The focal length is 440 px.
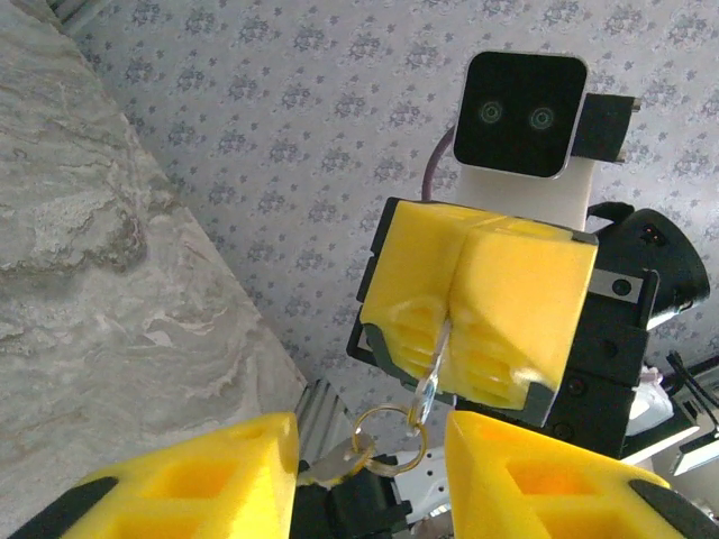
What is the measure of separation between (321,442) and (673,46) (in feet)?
2.522

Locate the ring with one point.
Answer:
(392,436)

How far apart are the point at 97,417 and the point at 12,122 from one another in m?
0.325

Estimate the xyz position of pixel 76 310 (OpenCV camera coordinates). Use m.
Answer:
(-0.270, 0.038, 0.410)

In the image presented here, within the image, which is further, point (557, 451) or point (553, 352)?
point (553, 352)

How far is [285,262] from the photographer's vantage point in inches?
29.89

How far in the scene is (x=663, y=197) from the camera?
66.5 cm

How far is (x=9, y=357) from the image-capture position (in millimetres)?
333

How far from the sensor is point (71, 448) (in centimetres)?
33.9

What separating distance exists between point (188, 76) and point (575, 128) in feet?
2.310

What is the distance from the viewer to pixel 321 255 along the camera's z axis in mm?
751

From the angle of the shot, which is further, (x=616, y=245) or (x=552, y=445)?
(x=616, y=245)

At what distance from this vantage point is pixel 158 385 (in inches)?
17.69

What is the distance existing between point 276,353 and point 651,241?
22.86 inches

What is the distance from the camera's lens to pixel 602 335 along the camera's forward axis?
0.147 meters

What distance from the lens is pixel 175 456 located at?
2.79 inches

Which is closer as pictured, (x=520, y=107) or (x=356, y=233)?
(x=520, y=107)

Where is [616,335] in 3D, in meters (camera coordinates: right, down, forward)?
(0.084, 0.022, 0.145)
